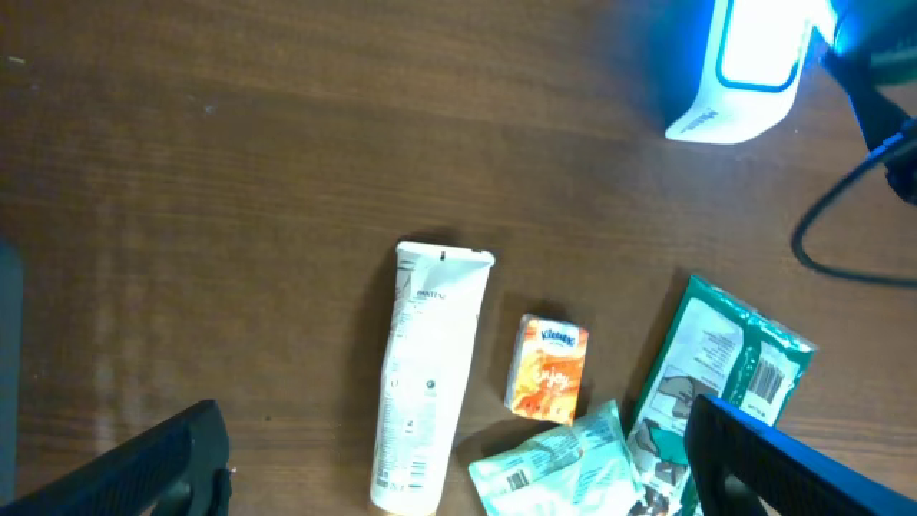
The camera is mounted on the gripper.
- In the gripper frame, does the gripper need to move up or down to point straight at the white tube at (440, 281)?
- Go down.
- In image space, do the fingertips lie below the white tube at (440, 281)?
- Yes.
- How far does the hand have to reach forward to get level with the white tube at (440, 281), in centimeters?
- It's 22.9 cm.
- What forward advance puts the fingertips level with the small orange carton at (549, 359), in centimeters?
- I'd say 21.6 cm.
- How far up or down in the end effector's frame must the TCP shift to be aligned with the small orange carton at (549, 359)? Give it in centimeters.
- Move 15.3 cm down.
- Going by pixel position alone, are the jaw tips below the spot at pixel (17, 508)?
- No.
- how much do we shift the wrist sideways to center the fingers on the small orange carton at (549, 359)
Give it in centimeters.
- It's 6.9 cm right.
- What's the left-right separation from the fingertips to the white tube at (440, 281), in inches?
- Looks like 0.6 in left.
